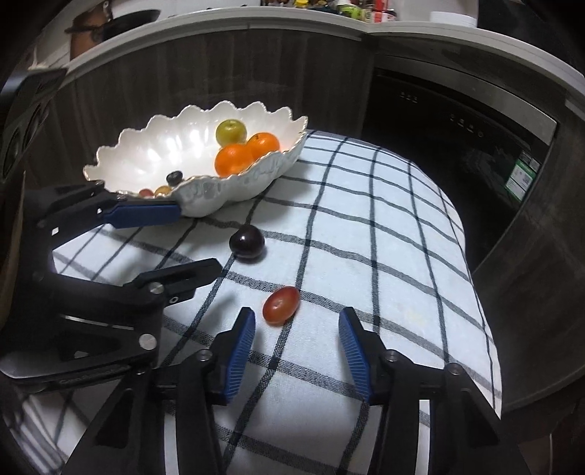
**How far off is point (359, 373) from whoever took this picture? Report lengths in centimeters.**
7.7 centimeters

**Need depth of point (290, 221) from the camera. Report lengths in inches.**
8.5 inches

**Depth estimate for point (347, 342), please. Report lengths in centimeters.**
10.4 centimeters

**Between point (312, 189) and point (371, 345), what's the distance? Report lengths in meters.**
0.207 meters

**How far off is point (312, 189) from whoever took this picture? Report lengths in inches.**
10.1 inches

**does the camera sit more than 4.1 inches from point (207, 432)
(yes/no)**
no

